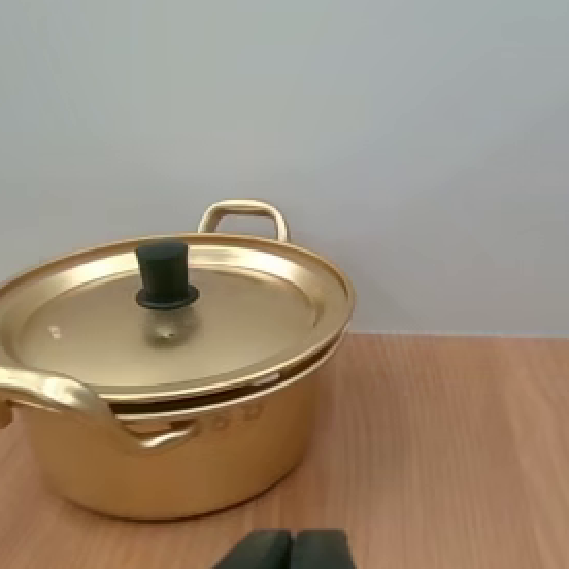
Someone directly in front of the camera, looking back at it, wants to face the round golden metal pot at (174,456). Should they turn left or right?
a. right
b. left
a

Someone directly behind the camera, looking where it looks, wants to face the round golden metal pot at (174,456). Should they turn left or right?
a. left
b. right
a

